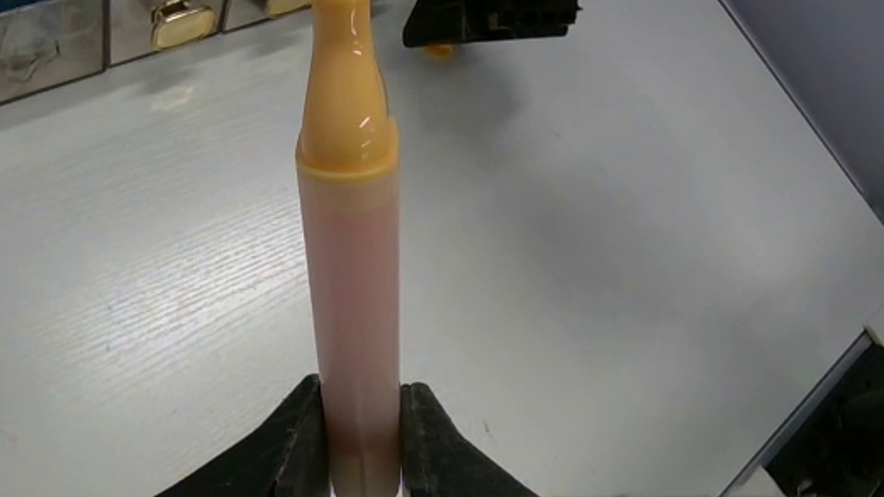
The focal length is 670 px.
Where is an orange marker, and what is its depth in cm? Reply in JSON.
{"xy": [348, 182], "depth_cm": 8.3}
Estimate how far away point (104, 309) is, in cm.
33.7
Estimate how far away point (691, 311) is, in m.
0.50
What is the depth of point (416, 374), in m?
0.39
